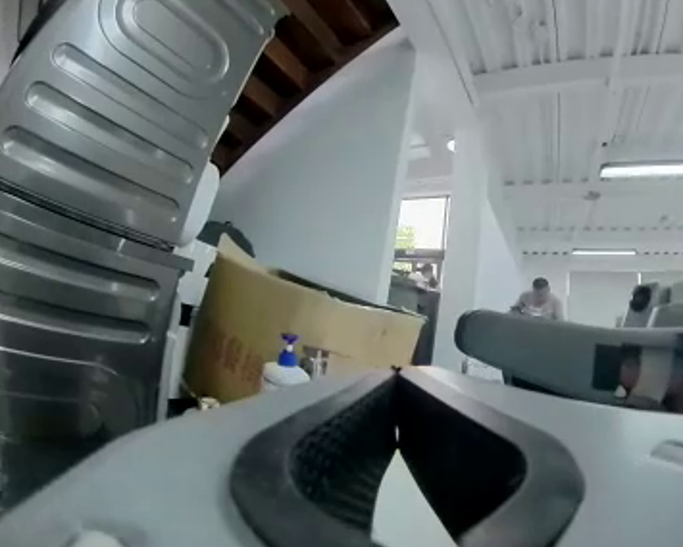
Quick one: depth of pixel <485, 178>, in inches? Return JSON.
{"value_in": 78.6}
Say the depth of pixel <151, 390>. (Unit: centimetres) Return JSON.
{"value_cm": 63.4}
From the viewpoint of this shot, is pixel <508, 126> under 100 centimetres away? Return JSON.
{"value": false}
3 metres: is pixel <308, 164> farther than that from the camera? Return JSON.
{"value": false}
